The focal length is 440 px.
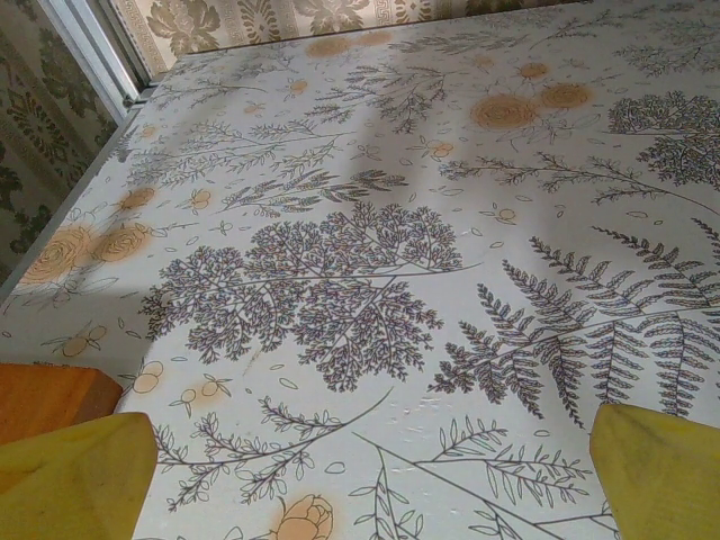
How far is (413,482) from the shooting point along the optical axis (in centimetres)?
14.6

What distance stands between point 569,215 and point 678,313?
0.065 m

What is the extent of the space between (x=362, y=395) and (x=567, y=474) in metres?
0.074

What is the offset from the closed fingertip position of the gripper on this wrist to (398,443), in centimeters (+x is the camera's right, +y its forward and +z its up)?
(1.1, 6.1, -2.7)

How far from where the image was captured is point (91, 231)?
0.855ft

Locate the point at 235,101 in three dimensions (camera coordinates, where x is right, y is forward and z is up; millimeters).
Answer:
(-100, 339, 131)

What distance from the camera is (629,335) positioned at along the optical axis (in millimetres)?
167

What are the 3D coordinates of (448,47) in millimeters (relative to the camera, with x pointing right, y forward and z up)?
(67, 343, 176)

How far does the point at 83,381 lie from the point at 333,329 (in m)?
0.101

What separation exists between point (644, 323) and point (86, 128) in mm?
457

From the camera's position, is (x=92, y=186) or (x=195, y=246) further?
(x=92, y=186)

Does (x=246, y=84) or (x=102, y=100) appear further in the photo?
(x=102, y=100)

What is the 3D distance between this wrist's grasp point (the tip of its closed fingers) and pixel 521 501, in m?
0.075

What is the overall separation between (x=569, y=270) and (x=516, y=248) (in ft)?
0.082

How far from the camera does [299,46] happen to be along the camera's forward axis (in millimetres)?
388

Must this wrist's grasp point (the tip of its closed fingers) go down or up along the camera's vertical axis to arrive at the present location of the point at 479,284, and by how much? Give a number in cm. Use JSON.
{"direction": "up", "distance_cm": 2.8}

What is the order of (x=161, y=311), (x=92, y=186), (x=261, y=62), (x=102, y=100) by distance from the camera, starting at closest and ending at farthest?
(x=161, y=311), (x=92, y=186), (x=261, y=62), (x=102, y=100)

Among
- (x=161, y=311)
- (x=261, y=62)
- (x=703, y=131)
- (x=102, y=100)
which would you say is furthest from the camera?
(x=102, y=100)

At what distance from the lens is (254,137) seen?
300mm

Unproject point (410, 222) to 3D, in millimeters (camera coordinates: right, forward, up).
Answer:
(24, 224, 25)

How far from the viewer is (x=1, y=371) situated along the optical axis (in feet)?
0.585

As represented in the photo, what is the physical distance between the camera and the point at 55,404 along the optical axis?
0.167 m

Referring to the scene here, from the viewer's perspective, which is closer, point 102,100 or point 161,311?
point 161,311

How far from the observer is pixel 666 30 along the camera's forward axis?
310 mm

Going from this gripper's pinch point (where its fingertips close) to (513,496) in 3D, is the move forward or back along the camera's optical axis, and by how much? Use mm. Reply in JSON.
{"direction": "forward", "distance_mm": 45}

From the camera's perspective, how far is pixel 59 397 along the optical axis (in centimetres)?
16.8
